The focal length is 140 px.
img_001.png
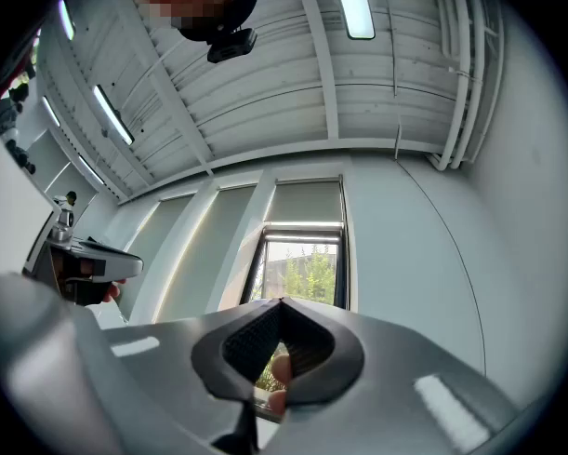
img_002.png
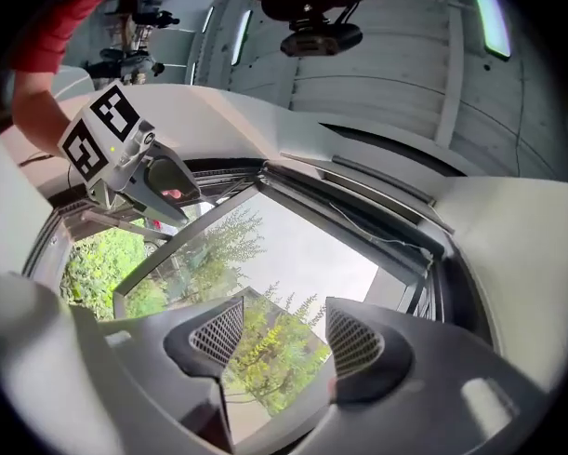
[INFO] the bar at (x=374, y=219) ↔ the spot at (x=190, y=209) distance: 2.0 feet.
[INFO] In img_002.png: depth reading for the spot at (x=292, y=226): 1.6 feet.
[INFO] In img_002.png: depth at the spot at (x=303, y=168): 2.8 feet.
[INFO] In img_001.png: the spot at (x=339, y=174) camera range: 4.7 feet.
